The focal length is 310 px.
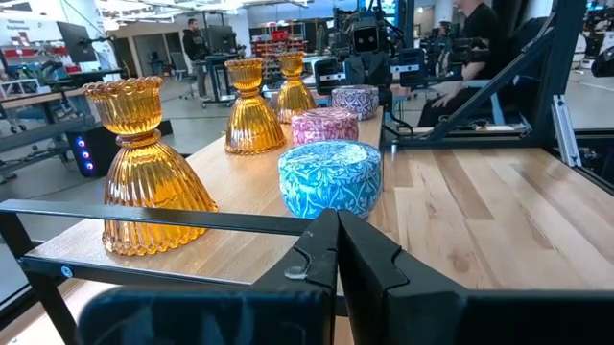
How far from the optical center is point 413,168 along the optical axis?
2.050 feet

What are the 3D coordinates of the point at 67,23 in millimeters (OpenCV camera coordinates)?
(-2539, -1598, 3233)

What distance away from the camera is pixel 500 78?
62.8cm

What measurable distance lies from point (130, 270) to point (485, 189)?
526 mm

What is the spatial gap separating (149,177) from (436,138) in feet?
2.197

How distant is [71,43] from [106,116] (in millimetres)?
4118

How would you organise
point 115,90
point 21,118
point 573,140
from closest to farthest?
point 115,90 < point 573,140 < point 21,118

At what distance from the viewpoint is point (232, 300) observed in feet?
0.115

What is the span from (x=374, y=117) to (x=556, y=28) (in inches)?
17.72

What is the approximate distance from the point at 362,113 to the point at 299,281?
37.0cm

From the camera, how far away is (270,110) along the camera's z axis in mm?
338

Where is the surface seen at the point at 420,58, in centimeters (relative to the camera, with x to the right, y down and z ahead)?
(19.1, -20.0, 53.0)

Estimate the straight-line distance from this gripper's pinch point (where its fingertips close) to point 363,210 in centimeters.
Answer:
6.3

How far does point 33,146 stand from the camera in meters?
3.424

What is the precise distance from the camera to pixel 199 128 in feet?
12.696

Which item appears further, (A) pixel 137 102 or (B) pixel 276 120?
(B) pixel 276 120

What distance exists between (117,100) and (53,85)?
3791mm

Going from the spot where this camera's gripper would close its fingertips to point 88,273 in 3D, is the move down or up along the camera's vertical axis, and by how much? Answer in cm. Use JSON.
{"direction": "down", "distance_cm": 3.5}

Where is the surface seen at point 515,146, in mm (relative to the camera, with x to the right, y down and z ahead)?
(454, -64, 678)

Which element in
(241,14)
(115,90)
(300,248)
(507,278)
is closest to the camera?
(300,248)

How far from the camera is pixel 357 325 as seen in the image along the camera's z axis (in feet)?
0.267

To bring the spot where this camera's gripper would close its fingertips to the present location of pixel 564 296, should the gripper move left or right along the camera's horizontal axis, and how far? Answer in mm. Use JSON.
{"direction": "right", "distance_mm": 19}

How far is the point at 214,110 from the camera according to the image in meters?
4.316

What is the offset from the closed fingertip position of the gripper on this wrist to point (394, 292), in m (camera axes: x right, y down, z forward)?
(0.006, 0.003, -0.053)

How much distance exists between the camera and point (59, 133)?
3.164 metres

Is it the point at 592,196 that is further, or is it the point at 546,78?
the point at 546,78

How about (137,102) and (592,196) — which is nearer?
(137,102)
